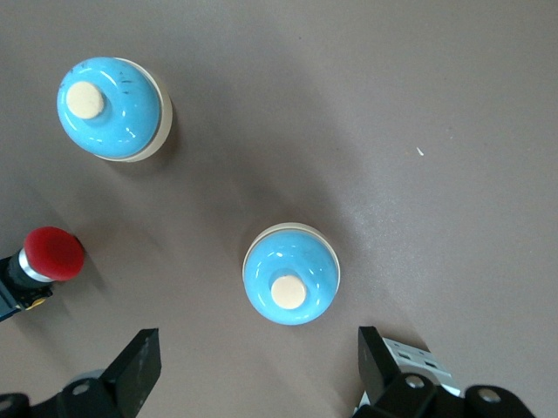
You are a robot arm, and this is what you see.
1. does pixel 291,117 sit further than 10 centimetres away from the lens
yep
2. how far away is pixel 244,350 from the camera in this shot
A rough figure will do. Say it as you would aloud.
twenty-four centimetres
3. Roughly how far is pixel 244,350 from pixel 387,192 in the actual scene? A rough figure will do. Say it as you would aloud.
fifteen centimetres
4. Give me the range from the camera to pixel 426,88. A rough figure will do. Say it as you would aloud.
twenty-one centimetres
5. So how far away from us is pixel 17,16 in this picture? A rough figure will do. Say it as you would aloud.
twenty-two centimetres
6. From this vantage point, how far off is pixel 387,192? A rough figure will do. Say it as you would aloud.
twenty-two centimetres
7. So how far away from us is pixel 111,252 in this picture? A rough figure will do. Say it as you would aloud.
twenty-four centimetres
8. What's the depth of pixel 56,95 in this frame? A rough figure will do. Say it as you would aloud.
twenty-two centimetres
